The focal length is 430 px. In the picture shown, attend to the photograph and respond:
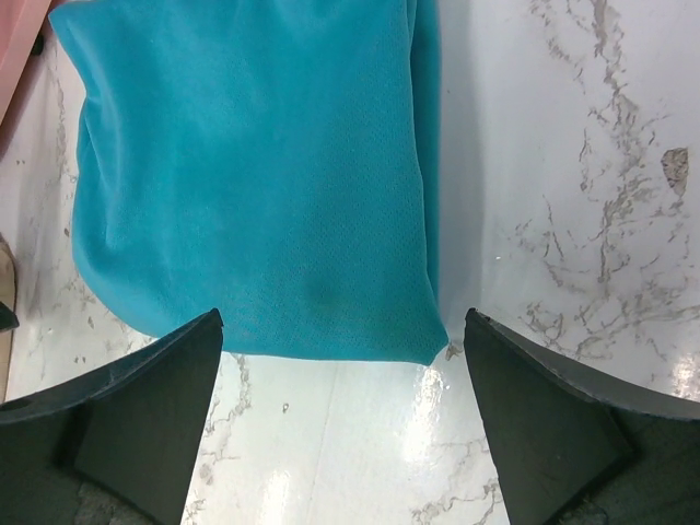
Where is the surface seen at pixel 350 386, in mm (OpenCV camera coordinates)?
(1, 60, 207)

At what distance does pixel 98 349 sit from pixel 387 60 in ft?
1.025

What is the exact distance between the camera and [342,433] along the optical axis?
21.0cm

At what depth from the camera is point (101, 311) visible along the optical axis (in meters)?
0.335

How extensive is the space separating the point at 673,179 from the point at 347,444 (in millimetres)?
173

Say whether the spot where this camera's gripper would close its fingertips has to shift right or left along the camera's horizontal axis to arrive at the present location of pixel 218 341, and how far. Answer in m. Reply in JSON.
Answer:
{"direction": "left", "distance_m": 0.042}

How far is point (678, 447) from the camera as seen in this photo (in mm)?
54

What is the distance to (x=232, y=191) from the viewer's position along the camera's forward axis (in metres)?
0.205

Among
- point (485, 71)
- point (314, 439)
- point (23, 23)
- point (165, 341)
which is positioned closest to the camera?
point (165, 341)

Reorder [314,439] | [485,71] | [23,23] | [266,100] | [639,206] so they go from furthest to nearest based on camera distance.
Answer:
1. [23,23]
2. [314,439]
3. [266,100]
4. [485,71]
5. [639,206]

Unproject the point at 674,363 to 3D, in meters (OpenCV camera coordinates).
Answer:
(0.107, 0.033, 0.138)

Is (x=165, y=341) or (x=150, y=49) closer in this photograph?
(x=165, y=341)

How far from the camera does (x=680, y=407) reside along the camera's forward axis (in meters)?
0.070

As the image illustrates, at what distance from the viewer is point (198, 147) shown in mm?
219

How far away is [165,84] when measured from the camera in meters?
0.225

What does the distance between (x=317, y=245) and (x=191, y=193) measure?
8.2 centimetres

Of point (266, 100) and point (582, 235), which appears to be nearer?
point (582, 235)

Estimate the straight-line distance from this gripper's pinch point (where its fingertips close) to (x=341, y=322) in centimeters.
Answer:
2.5

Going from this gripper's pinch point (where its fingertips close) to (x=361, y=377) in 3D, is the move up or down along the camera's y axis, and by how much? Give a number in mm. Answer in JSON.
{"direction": "down", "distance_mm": 34}

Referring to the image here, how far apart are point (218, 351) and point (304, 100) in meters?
0.112

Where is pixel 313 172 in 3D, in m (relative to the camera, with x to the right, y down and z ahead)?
(-0.014, -0.038, 0.179)

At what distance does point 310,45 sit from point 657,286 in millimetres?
165

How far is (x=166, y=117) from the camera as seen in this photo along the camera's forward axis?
226 millimetres

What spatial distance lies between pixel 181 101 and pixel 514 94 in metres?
0.164

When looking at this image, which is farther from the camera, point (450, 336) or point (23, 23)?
point (23, 23)

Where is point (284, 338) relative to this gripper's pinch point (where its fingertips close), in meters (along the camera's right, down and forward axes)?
(-0.026, 0.012, 0.039)

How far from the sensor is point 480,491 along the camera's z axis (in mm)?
173
